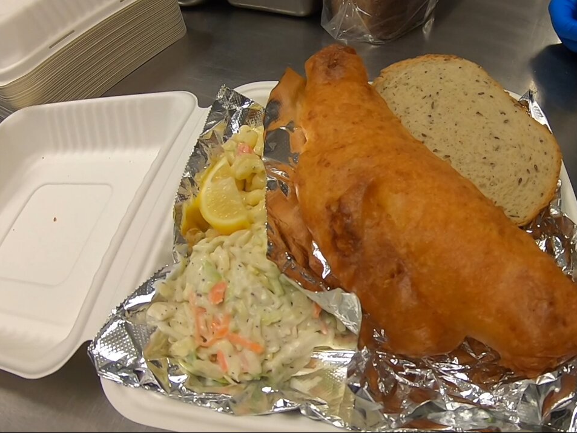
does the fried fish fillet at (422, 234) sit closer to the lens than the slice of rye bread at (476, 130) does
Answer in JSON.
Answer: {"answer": true}
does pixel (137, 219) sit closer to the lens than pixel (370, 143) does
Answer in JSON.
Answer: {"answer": false}
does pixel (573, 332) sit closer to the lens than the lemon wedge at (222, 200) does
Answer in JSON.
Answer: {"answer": true}
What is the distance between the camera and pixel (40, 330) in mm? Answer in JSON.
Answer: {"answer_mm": 361}
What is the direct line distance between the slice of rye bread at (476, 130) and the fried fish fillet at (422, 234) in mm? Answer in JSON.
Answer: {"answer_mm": 112}
